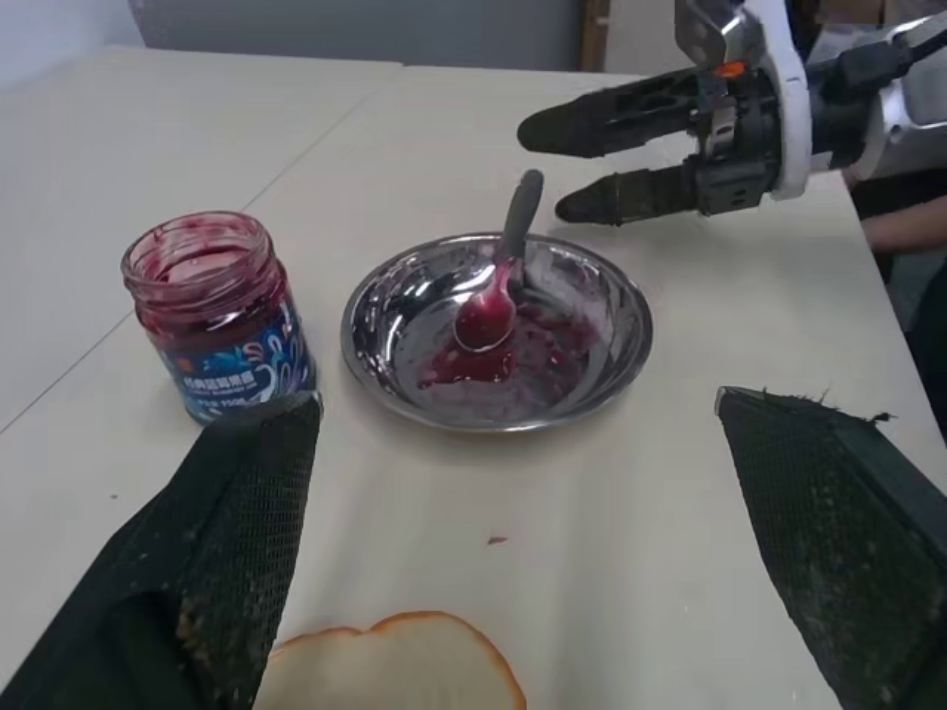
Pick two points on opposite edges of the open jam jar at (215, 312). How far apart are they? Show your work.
Real span ≈ 5.1 cm
Edge pixels: (147, 334), (288, 289)
Span in pixels = √((288 − 147)² + (334 − 289)²) = 148 px
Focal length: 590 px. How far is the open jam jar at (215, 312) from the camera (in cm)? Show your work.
Distance = focal length × real span ÷ span in pixels = 590 × 5.1 ÷ 148 = 20.3 cm
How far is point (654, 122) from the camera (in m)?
0.255
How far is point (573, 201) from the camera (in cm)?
33.2
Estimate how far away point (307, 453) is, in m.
0.096
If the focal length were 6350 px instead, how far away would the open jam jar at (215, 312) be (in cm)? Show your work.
Distance = focal length × real span ÷ span in pixels = 6350 × 5.1 ÷ 148 = 218.8 cm
